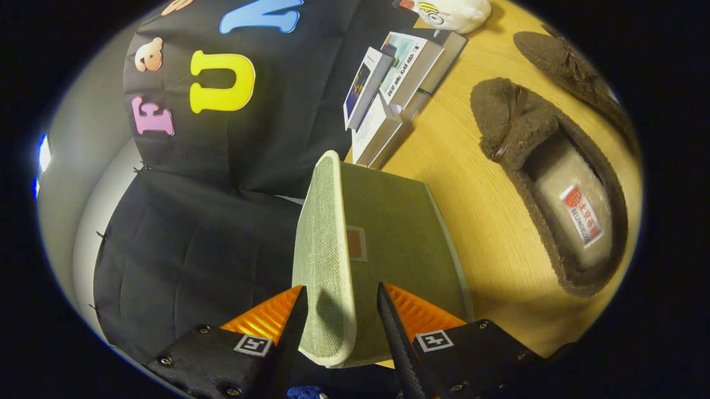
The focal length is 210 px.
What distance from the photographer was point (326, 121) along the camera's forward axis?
0.764 metres

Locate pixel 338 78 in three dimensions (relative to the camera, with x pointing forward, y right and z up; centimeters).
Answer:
(61.3, -5.0, 49.2)

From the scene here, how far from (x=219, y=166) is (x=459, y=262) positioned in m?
1.103

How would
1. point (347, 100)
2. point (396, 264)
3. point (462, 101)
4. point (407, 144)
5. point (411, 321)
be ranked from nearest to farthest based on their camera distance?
point (411, 321), point (396, 264), point (462, 101), point (407, 144), point (347, 100)

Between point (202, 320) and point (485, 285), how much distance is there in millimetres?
929

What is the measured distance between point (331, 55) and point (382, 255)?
28.17 inches

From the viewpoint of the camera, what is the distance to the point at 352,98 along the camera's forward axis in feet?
1.586

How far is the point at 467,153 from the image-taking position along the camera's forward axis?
0.245 m

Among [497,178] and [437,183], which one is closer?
[497,178]

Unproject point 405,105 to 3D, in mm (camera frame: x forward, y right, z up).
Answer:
(335, 95, 197)

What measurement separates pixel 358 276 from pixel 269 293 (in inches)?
30.54

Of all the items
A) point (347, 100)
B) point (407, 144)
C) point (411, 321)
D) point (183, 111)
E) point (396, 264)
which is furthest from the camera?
point (183, 111)

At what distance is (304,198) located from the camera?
113.9 cm

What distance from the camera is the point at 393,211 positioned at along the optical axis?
0.766 ft

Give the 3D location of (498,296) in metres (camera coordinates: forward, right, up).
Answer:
(0.155, 0.155, -0.115)

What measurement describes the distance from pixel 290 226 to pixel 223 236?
13.41 inches

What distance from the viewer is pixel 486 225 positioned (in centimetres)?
20.5

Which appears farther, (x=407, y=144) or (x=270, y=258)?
(x=270, y=258)

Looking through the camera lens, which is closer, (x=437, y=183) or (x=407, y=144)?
(x=437, y=183)

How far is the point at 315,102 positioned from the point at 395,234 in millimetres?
690

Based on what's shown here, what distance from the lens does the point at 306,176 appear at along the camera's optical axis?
3.302 feet

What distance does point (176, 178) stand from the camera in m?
0.866

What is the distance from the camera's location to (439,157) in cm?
30.2
